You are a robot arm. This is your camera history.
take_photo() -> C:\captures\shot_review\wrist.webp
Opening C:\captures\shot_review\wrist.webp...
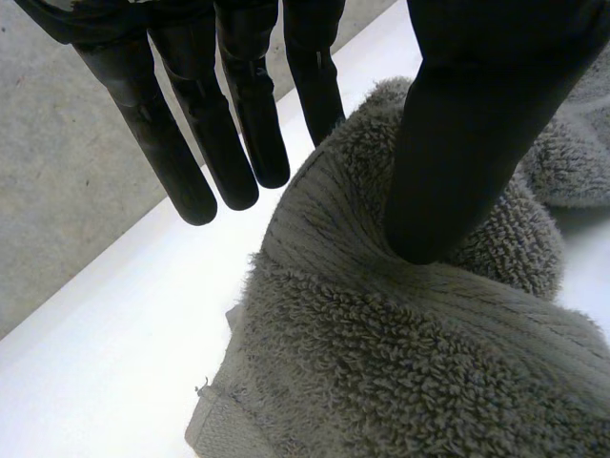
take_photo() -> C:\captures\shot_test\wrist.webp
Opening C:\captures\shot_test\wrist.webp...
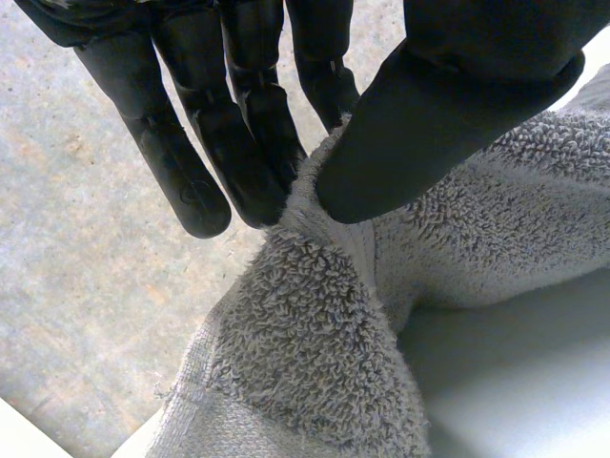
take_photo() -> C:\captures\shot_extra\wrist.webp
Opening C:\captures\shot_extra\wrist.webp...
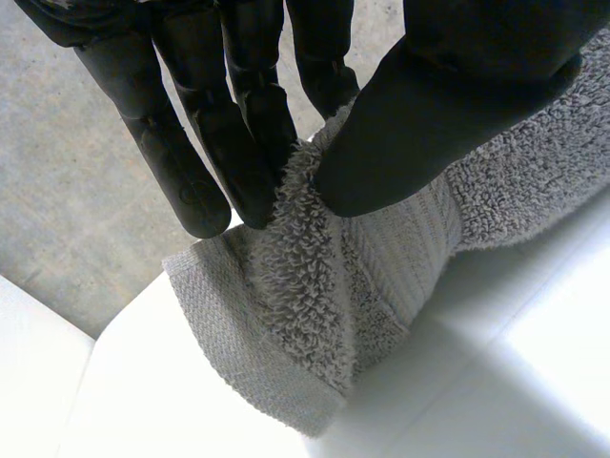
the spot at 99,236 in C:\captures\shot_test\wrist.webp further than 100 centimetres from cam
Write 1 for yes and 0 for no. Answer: 0
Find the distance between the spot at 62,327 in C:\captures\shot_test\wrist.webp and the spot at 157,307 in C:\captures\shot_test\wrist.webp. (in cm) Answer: 14.2 centimetres
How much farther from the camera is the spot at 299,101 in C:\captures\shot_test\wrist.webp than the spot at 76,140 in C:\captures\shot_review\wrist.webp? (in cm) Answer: 9.8 centimetres
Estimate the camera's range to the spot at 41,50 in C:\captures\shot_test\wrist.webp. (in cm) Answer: 55.6 centimetres
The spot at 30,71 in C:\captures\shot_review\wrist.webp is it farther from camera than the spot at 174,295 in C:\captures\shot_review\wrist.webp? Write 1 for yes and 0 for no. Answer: 1
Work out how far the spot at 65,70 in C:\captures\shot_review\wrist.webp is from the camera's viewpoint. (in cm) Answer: 55.8 centimetres
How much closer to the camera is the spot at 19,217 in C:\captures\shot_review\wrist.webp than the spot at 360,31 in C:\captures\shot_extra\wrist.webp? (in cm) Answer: 10.0 centimetres
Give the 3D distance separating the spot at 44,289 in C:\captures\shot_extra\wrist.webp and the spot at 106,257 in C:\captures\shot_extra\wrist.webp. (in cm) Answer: 10.5 centimetres
